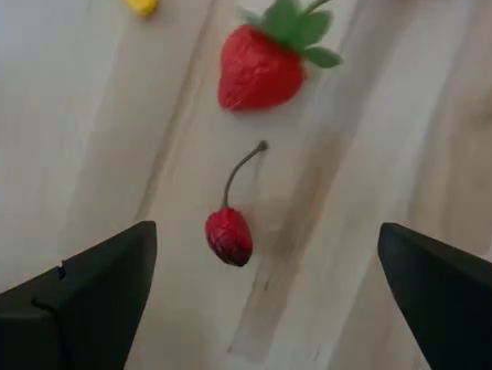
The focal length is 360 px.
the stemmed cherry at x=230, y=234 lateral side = left
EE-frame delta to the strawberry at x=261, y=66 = left by 2 mm, up by 48 mm and forward by 30 mm
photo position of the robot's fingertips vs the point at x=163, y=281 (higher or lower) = higher
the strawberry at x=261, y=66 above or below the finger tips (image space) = above
